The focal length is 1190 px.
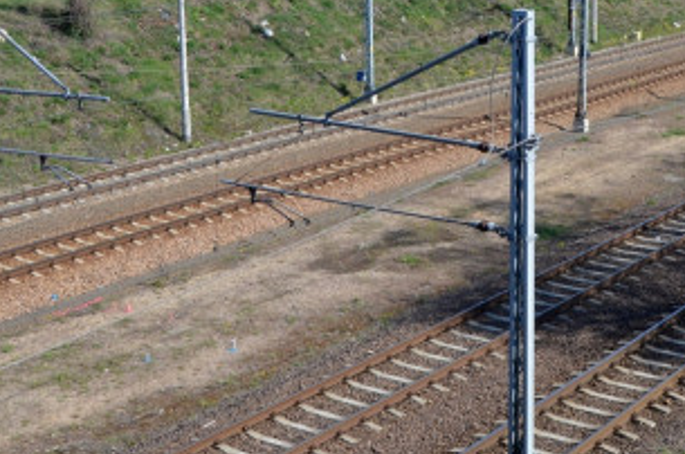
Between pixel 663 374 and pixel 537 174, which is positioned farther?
pixel 537 174

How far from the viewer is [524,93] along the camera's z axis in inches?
393

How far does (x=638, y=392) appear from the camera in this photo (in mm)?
15535

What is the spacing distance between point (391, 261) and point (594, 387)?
21.0 feet

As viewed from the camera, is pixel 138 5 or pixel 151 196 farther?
pixel 138 5

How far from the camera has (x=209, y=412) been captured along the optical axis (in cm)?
1538

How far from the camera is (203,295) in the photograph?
20.1 m

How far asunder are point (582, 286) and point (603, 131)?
1392 cm

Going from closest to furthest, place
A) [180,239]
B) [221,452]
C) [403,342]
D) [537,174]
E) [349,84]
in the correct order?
[221,452] < [403,342] < [180,239] < [537,174] < [349,84]

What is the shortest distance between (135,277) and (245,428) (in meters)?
7.03

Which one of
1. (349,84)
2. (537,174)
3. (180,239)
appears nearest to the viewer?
(180,239)

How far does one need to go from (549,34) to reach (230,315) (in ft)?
107

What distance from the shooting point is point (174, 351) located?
17770mm

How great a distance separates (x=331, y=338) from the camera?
18.0 meters

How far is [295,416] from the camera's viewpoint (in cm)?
1511

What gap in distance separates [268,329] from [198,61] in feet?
66.3

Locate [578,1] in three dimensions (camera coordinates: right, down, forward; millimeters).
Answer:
(9705, -9328, 48065)

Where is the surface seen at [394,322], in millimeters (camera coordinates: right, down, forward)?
(804, 1440, 18369)

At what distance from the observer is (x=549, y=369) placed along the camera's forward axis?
16.3 m

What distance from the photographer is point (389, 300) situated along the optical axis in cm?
1951

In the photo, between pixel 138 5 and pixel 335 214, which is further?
pixel 138 5

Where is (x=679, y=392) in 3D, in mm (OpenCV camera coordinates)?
(4473, 2213, 15642)

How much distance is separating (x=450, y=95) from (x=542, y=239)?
14774mm
